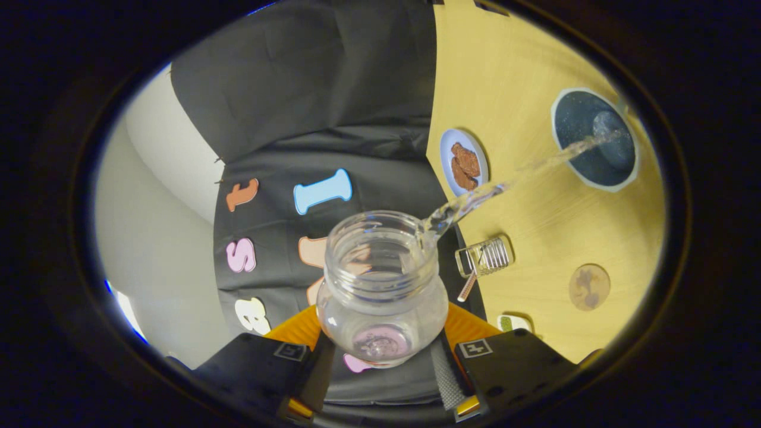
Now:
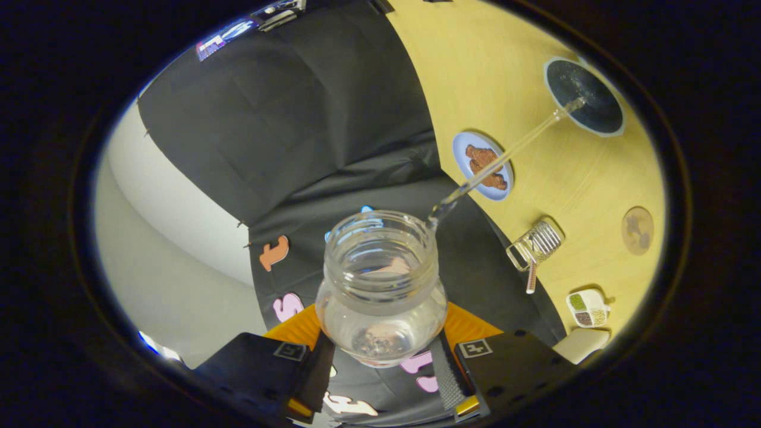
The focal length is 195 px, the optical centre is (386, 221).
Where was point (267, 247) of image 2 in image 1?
[237, 187]
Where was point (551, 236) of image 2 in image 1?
[501, 255]
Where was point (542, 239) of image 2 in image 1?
[491, 255]
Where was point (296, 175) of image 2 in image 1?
[286, 125]
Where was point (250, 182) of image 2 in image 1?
[240, 123]
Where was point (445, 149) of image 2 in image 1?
[434, 139]
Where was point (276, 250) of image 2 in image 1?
[244, 191]
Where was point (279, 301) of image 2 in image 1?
[233, 244]
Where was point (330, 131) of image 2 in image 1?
[334, 91]
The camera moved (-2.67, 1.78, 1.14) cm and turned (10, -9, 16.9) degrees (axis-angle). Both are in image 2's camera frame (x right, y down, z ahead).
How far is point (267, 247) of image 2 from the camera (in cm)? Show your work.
Same point in image 1: (237, 187)
Lens distortion: too large to triangulate
Depth: about 115.7 cm
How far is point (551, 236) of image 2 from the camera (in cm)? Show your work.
Same point in image 1: (501, 255)
Lens distortion: too large to triangulate
Depth: about 27.6 cm
